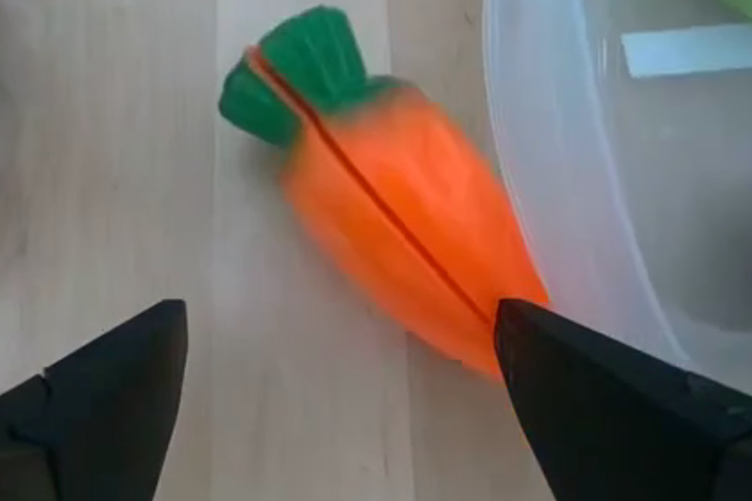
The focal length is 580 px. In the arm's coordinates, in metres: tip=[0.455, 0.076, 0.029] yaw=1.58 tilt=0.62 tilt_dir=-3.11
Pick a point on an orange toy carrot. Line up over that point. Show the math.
Orange toy carrot: at (394, 194)
Where the gripper would land: (340, 343)
Error right in the image ≈ 0.010 m
Error up in the image ≈ 0.027 m
Image right, in the arm's axes = (cos(yaw), sin(yaw)) = (cos(1.58), sin(1.58)) = (-0.009, 1.000)
Image up, in the arm's axes = (-sin(yaw), cos(yaw)) = (-1.000, -0.009)
Move = error right × image right + error up × image up = 0.010 × (-0.009, 1.000) + 0.027 × (-1.000, -0.009) = (-0.027, 0.010) m
Goal = tip + move = (0.455, 0.076) + (-0.027, 0.010) = (0.428, 0.086) m
Length of the move = √((-0.027)² + 0.010²) = 0.029 m
Lined up to begin with (within 0.02 m)? 0.029 ≥ 0.02, so no
